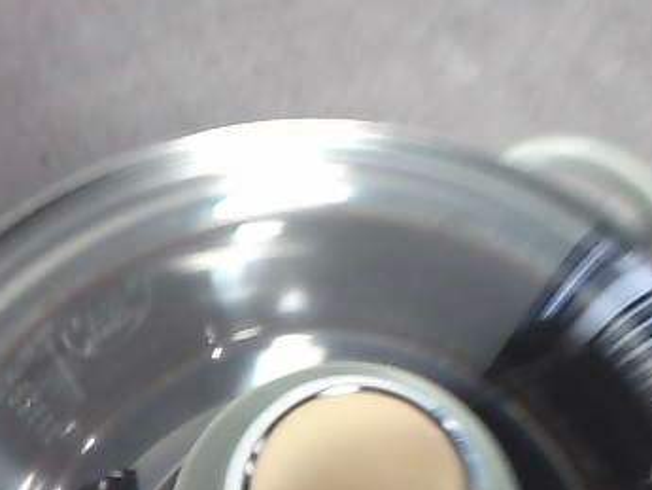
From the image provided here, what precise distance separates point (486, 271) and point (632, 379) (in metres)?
0.052

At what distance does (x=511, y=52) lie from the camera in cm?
45.8

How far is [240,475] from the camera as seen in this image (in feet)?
0.508

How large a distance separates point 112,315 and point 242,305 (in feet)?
0.123

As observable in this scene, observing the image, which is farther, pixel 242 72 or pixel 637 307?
pixel 242 72

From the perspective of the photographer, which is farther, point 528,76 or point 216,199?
point 528,76

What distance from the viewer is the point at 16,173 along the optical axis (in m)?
0.409

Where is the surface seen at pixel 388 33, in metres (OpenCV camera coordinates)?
(0.033, -0.111, 0.461)

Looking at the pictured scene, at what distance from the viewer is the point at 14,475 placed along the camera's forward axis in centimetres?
23.3

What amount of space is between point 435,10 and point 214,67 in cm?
12.3

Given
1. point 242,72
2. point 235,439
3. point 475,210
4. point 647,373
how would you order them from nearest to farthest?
point 235,439
point 647,373
point 475,210
point 242,72

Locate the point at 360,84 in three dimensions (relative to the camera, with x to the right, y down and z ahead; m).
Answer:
(0.018, -0.081, 0.444)

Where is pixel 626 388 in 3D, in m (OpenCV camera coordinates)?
(0.084, 0.040, 0.233)

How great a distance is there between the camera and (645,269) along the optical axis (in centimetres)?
23.1

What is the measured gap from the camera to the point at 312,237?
0.255 m

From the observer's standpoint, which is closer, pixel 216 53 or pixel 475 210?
pixel 475 210

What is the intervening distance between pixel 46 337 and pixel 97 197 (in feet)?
0.131

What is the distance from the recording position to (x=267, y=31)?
1.501 ft

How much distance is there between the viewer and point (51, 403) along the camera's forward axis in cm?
23.8

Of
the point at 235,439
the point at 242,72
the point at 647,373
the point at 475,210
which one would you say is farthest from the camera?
the point at 242,72

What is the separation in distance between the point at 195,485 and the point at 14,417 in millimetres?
87

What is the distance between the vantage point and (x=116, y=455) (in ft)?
0.815

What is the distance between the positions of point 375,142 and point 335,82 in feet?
0.655
